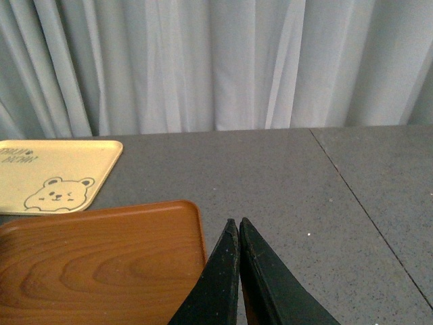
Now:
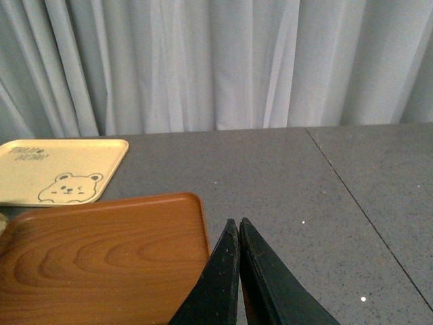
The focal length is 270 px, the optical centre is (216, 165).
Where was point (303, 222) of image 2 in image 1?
[308, 234]
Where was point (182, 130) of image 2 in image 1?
[179, 130]
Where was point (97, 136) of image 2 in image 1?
[90, 136]
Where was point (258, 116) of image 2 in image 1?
[259, 116]
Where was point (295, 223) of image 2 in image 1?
[300, 235]
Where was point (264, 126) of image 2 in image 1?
[266, 126]
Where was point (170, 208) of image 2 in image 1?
[166, 217]
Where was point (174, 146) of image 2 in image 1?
[171, 148]
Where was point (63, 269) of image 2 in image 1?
[47, 288]
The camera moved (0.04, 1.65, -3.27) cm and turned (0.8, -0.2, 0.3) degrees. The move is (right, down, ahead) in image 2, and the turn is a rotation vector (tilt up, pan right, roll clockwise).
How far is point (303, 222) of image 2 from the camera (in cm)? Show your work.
Same point in image 1: (308, 234)
Lens distortion: small
Without the rotation = (308, 234) rotated by (-0.8, 0.2, -0.3) degrees = (310, 238)
Shift in y = 238 - 222 = 16 px
Pixels from centre = 238 - 165 = 73 px
Depth = (focal length × move down - pixels from centre × move ahead) / shift = (270 × 1.65 - 73 × (-3.27)) / 16 = (445.5 - (-238.71)) / 16 = 684.21 / 16 = 42.8 cm
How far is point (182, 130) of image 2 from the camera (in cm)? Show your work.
Same point in image 1: (179, 130)
Lens distortion: small
Without the rotation = (179, 130) rotated by (-0.8, 0.2, -0.3) degrees = (180, 134)
Shift in y = 134 - 130 = 4 px, too small to triangulate
Depth by eye ≈ 69.9 cm
